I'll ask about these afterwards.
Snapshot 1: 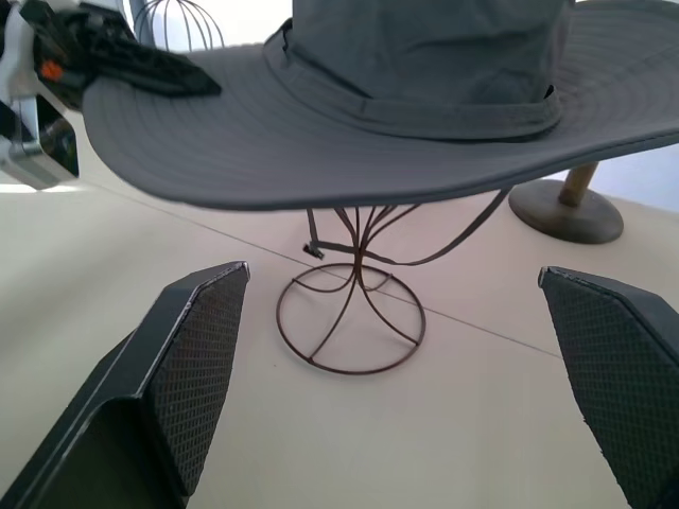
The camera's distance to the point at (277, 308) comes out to 15 in.
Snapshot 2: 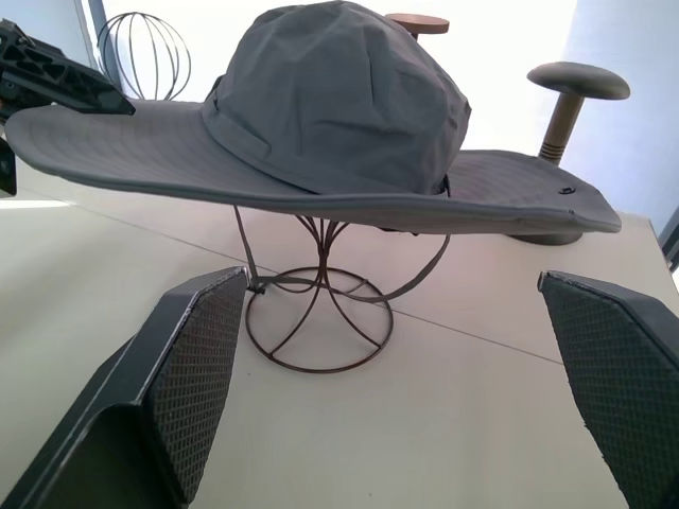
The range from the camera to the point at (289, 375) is 13 in.
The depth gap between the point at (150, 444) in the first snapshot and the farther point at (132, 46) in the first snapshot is 7 in.
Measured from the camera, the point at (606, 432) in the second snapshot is 3 in away.
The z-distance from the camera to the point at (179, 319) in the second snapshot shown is 3 in.
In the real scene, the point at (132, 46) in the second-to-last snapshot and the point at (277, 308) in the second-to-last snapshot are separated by 9 in, point to point.
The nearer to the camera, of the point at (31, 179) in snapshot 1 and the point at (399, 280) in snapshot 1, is the point at (31, 179) in snapshot 1.
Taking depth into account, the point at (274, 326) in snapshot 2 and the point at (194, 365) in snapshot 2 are 12 in apart.
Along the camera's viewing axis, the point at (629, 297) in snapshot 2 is 3 in out.
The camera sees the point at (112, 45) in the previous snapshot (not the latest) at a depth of 9 in.
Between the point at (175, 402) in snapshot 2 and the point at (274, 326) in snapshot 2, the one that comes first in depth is the point at (175, 402) in snapshot 2.
